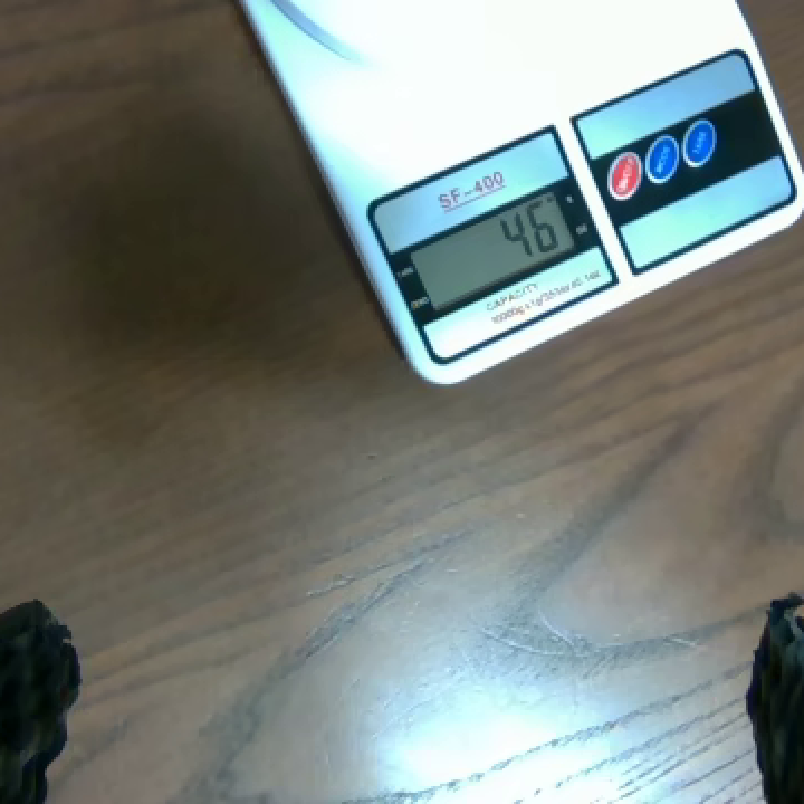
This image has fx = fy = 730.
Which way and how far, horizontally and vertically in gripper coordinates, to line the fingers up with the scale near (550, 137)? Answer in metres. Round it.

Right by 0.04 metres, up by 0.05 metres.

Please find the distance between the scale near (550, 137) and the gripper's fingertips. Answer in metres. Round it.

Around 0.19 metres.

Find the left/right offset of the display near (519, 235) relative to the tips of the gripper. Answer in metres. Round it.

Right by 0.03 metres.

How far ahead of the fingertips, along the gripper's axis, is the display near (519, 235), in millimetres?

Around 160 millimetres.

